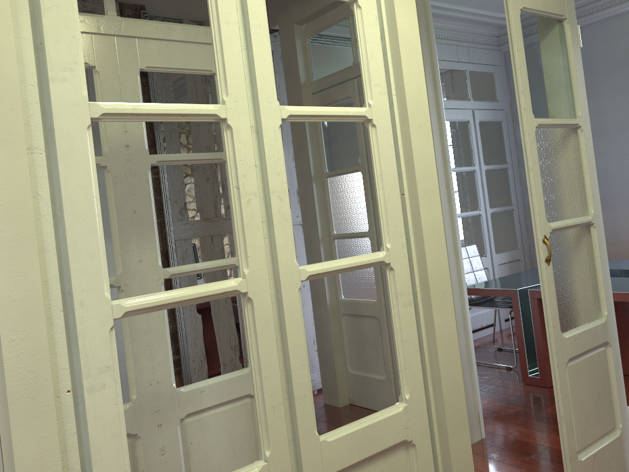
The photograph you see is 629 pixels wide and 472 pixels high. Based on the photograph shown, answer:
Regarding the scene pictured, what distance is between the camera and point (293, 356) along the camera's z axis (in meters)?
1.57

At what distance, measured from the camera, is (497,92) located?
6091mm

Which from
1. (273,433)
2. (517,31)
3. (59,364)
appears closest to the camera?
(59,364)

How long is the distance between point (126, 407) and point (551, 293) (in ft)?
5.50

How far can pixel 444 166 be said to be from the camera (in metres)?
3.29

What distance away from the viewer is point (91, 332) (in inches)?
49.7

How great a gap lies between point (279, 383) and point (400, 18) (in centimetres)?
115

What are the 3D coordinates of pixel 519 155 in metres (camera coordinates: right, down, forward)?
(2.13, -0.84, 6.20)

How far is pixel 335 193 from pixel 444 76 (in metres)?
3.40

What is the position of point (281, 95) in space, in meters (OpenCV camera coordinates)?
(-0.25, -1.08, 4.53)

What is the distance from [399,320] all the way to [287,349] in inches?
16.3

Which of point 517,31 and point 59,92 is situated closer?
point 59,92

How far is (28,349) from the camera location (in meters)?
1.15

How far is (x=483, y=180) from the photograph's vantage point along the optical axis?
19.2 feet

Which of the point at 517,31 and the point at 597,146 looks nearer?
the point at 517,31

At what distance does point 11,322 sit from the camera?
3.72ft

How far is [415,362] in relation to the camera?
1.85 meters

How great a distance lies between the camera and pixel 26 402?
3.76 ft

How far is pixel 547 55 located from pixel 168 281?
2.61m

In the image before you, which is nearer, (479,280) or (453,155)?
(479,280)

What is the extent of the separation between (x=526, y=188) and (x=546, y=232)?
4.01m

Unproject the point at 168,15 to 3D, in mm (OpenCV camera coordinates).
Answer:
(-1005, -1518, 4047)

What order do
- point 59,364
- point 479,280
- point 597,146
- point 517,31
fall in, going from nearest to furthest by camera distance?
1. point 59,364
2. point 517,31
3. point 479,280
4. point 597,146
